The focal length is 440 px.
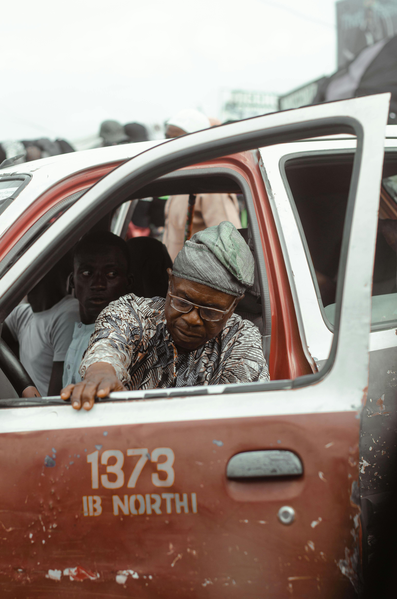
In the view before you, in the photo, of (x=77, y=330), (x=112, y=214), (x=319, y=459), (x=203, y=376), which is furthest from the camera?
(x=112, y=214)

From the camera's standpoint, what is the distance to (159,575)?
1058 mm

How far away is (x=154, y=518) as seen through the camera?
3.45 feet

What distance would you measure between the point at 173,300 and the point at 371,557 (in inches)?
39.9

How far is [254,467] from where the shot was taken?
1.02 meters

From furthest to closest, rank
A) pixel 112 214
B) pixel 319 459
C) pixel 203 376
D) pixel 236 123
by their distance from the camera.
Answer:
pixel 112 214 → pixel 203 376 → pixel 236 123 → pixel 319 459

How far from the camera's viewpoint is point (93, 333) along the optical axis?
5.30 ft

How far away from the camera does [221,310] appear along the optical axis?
5.33 feet

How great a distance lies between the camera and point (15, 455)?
3.61 ft

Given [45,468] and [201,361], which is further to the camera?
[201,361]

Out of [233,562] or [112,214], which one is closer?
[233,562]

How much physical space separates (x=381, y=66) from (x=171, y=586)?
30.5 ft

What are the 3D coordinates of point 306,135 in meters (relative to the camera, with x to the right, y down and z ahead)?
(0.29, -0.44, 1.19)

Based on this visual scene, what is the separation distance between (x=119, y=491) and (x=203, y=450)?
227mm

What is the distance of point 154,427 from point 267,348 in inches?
34.9

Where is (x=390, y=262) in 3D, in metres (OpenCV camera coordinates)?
(0.95, -0.18, 2.18)

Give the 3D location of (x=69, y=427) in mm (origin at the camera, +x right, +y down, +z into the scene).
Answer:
(-323, 319, 1102)

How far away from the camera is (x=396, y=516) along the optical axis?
1.28 metres

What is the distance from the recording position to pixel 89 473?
107cm

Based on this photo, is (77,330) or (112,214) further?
(112,214)

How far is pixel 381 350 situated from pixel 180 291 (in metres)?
0.77

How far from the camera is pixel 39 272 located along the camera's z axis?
132cm

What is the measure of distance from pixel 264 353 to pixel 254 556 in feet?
3.06
